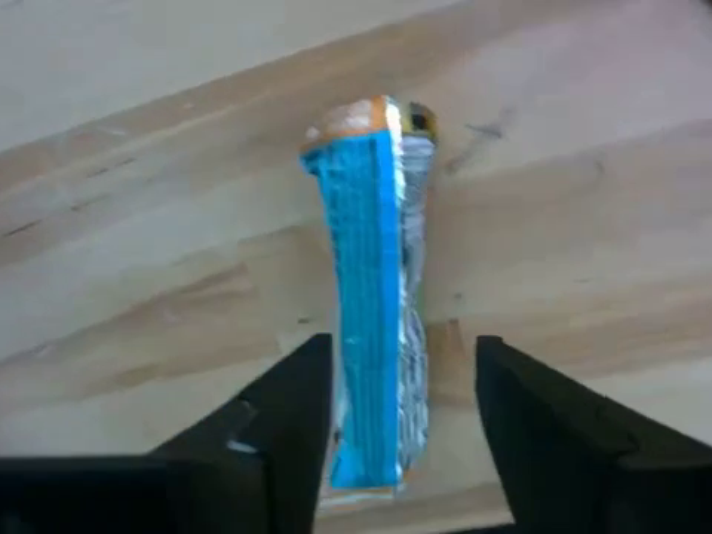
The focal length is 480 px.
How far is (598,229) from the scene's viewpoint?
0.467ft

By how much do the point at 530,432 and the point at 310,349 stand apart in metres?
0.043

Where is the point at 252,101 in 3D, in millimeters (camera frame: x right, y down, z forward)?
(-29, -46, 135)

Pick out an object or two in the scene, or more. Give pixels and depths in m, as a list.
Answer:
- pale wooden counter (653, 223): 0.140 m

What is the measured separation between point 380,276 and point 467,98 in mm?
55

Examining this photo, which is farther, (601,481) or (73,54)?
(73,54)

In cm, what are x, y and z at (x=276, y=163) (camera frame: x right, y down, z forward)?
(-2.3, -3.0, 14.2)

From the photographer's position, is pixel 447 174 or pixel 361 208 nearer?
pixel 361 208

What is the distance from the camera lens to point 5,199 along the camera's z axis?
0.501 ft

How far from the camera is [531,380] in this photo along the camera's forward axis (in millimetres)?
80

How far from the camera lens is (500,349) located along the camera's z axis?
96 millimetres

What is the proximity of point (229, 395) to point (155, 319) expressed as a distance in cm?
3.9

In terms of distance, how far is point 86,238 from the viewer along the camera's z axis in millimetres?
156

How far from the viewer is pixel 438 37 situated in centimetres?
12.5

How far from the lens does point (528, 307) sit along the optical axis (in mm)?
154

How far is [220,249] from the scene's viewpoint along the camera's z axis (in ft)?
0.506

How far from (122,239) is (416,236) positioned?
0.095m

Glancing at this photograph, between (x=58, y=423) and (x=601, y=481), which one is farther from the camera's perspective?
(x=58, y=423)
